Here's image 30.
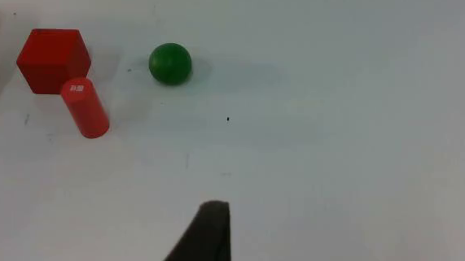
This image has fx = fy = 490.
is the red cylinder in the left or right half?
Left.
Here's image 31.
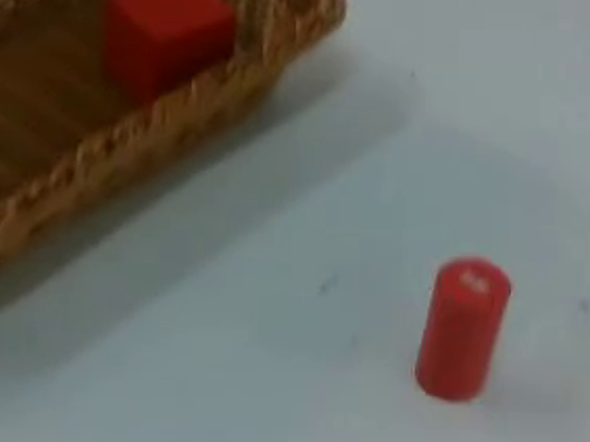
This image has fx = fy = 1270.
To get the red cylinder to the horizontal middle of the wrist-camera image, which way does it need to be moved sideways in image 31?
Left.
